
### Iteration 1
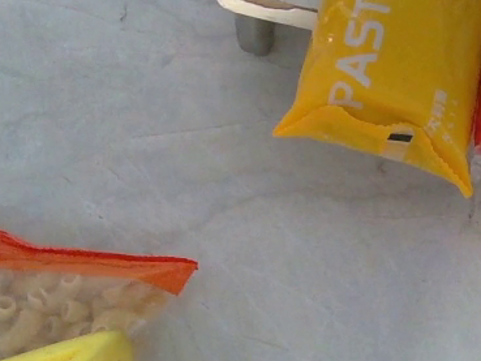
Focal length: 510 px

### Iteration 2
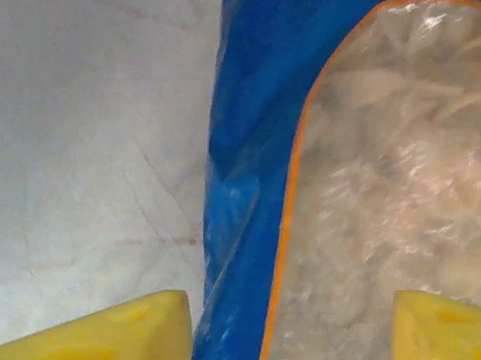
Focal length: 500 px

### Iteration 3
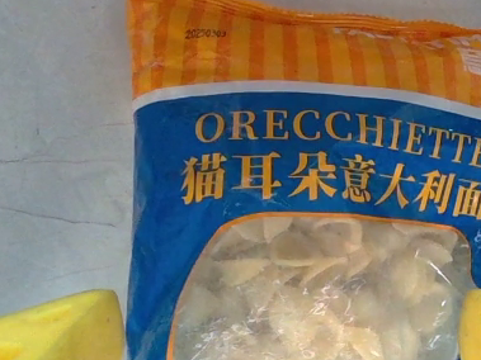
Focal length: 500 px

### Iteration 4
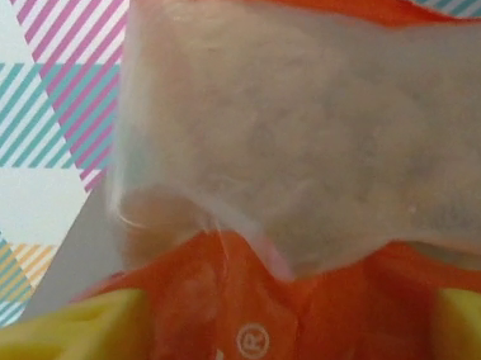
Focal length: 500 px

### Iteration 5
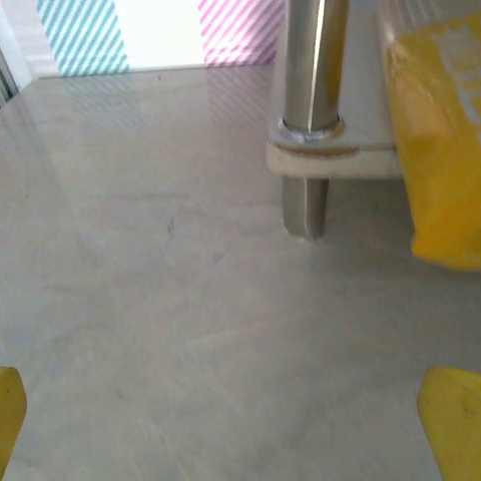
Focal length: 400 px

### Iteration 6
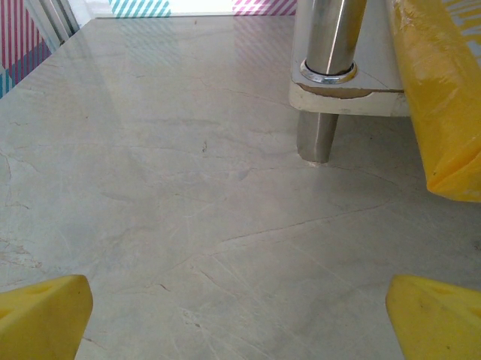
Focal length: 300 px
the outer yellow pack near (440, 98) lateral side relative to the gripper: right
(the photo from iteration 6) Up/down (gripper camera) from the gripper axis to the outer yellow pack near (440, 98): up
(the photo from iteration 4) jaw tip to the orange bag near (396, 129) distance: 2 inches
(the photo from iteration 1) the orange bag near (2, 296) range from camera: 8 inches
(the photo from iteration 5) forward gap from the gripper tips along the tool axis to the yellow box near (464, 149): 2 inches
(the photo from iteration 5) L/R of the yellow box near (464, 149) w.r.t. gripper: right
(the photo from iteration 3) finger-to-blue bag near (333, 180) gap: 3 inches
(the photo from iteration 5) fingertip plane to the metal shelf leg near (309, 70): 4 inches
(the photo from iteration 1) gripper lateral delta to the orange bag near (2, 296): left by 5 inches
